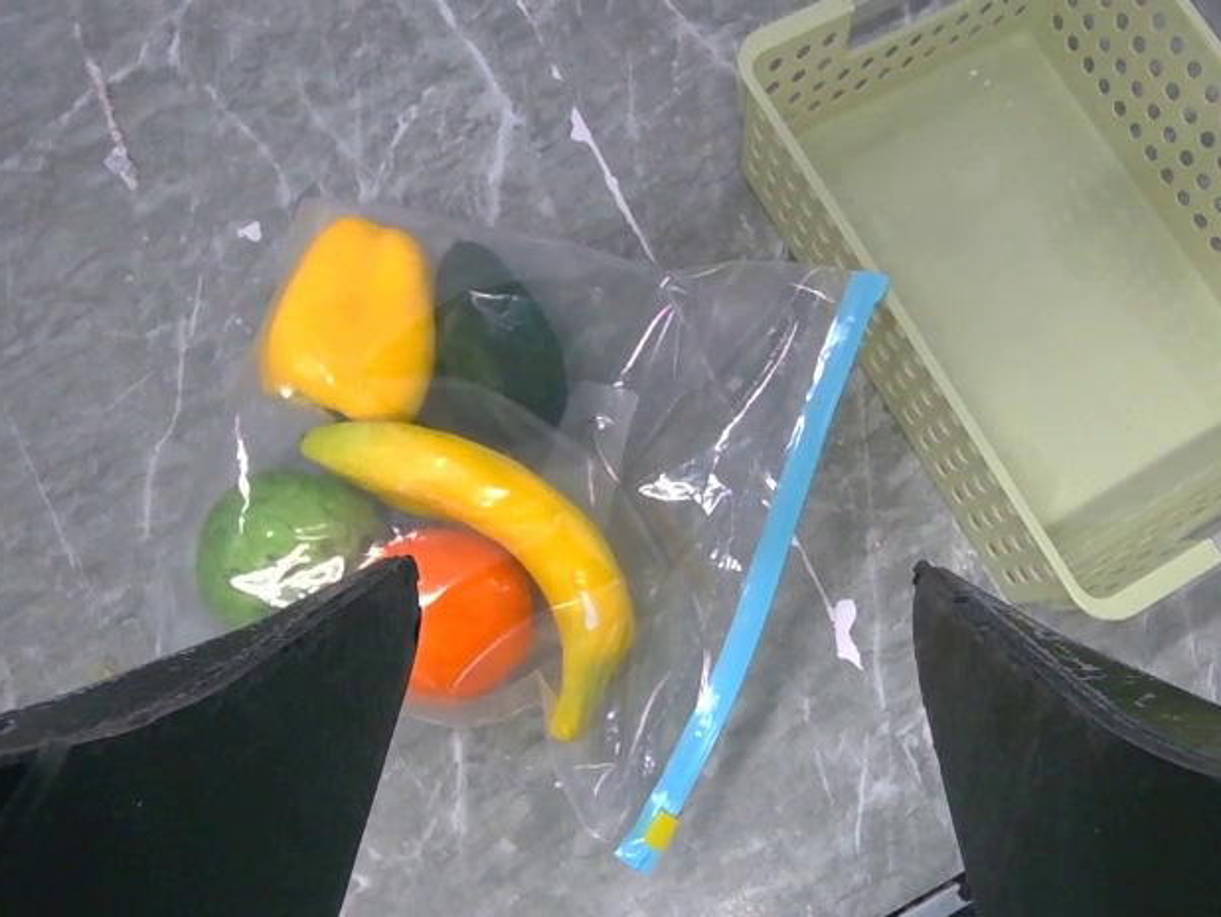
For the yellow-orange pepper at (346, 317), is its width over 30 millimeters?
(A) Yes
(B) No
(A)
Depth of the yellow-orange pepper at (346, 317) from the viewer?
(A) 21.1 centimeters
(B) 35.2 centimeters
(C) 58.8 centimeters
(B)
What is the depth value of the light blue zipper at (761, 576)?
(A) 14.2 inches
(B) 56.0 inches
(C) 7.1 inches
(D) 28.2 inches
(A)
